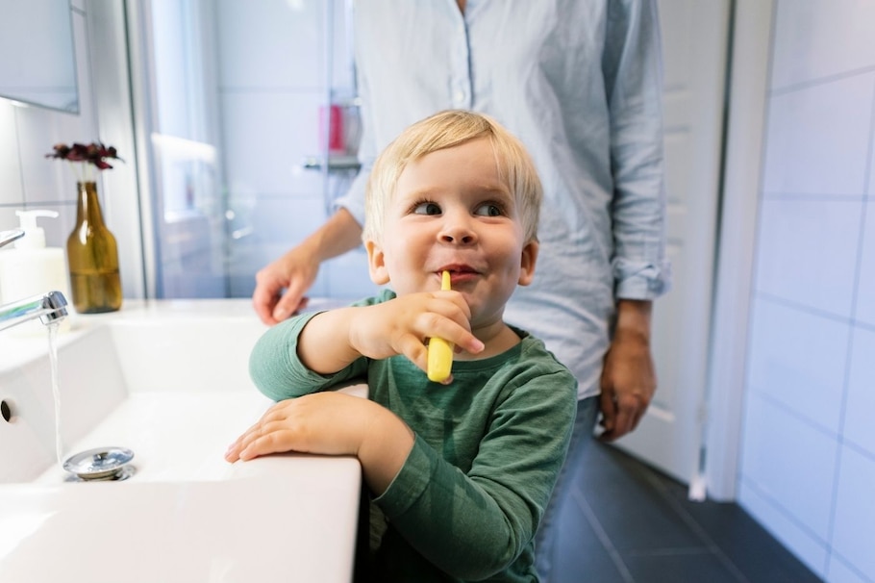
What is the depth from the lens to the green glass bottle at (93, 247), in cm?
100.5
